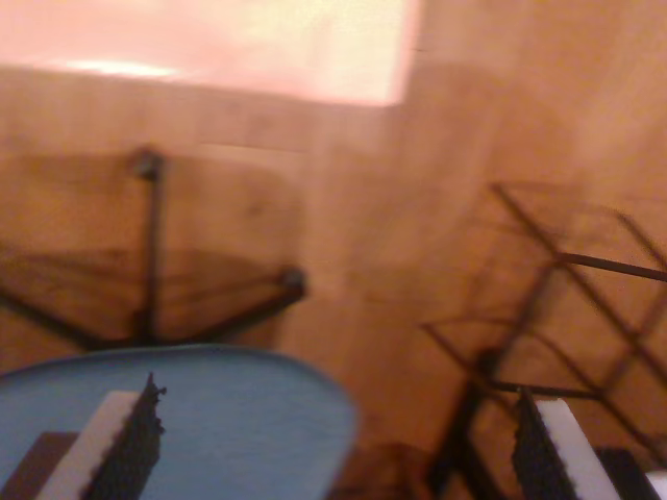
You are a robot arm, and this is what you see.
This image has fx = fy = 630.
Operator: Which sits further from the lens, the surface at (x=412, y=122) or the surface at (x=131, y=67)?
Robot: The surface at (x=412, y=122)
Operator: the depth at the surface at (x=545, y=173)?
Robot: Approx. 38.4 cm
Operator: Which of the surface at (x=431, y=57) and the surface at (x=508, y=223) is at the front, depth-wise?
Robot: The surface at (x=431, y=57)
Operator: Tell me the distance from the camera to the surface at (x=280, y=65).
Robot: Approx. 29.0 cm
Operator: depth of the surface at (x=134, y=70)
Robot: Approx. 27.3 cm
